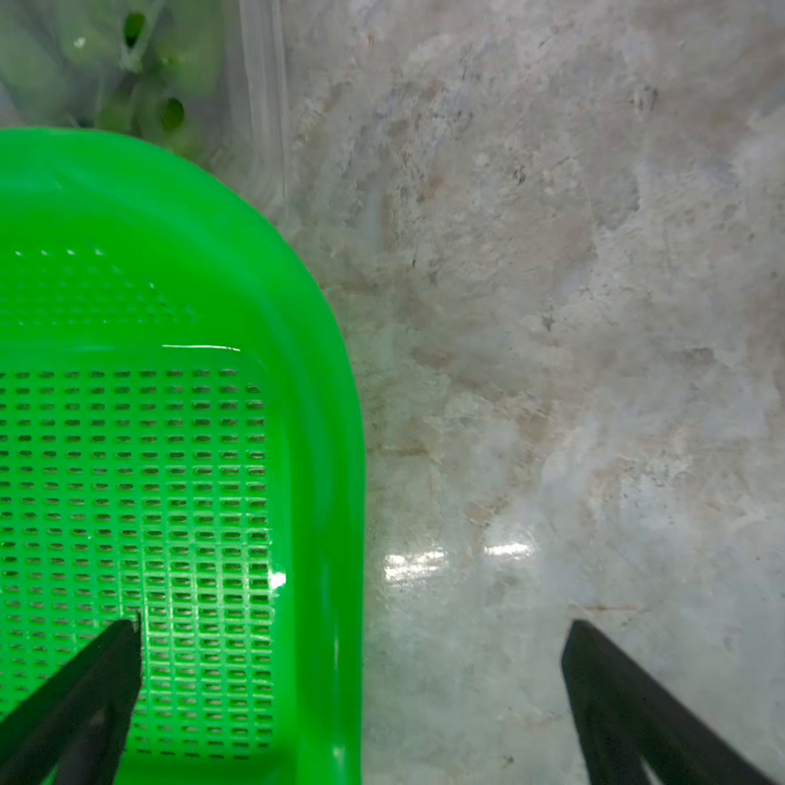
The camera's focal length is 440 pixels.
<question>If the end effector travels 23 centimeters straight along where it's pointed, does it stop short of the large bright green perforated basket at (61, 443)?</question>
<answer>no</answer>
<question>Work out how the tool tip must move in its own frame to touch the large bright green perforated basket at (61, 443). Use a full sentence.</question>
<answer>In the end effector's own frame, reaching the large bright green perforated basket at (61, 443) takes a move of 13.8 centimeters left, 2.1 centimeters down and 10.6 centimeters forward.</answer>
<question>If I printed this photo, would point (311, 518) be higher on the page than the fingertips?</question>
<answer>Yes.</answer>
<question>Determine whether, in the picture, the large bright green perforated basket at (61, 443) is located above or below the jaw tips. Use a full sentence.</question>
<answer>In the picture, the large bright green perforated basket at (61, 443) is above the jaw tips.</answer>
